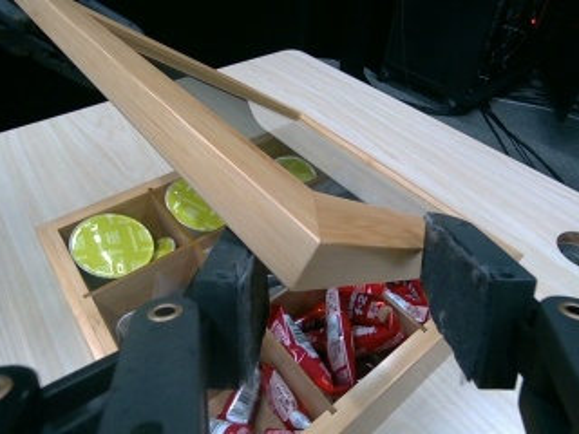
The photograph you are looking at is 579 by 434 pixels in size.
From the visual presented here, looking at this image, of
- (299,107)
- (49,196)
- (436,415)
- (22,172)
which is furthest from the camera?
(299,107)

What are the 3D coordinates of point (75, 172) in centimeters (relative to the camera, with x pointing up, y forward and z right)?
(4.9, 44.3, -23.5)

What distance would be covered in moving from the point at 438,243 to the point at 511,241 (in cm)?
33.1

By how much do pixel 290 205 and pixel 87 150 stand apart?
18.31 inches

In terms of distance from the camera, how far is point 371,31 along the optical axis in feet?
5.620

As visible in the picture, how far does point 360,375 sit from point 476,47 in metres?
1.689

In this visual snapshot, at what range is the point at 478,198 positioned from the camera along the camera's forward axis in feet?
1.344

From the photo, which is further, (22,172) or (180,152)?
(22,172)

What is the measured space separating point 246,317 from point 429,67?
185.6 cm

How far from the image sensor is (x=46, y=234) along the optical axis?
27.3cm

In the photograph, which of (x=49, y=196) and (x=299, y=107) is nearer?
(x=49, y=196)

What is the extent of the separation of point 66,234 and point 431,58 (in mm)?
1727

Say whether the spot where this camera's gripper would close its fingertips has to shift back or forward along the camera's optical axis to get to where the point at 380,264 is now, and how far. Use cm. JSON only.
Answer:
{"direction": "back", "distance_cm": 2.1}

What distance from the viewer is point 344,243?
0.074 meters

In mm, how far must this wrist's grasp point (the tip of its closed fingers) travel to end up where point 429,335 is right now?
133

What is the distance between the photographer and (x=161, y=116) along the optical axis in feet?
0.351

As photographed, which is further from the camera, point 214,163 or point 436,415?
point 436,415

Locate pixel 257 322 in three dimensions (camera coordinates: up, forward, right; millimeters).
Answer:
(-21, 79, -6)

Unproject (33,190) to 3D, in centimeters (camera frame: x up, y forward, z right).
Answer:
(2.7, 42.0, -26.6)

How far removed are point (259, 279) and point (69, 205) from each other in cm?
39.0

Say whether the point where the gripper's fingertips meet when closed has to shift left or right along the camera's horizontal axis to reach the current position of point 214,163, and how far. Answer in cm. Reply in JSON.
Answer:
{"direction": "left", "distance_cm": 3.2}

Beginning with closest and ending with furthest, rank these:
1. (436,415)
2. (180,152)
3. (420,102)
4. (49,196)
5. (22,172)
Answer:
(180,152), (436,415), (49,196), (22,172), (420,102)

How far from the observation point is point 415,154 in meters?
0.465

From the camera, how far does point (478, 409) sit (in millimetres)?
256

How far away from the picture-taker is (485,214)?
1.284 feet

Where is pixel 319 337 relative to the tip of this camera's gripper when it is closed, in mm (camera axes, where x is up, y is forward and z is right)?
(-64, 124, 3)

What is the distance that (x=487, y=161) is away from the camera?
17.96 inches
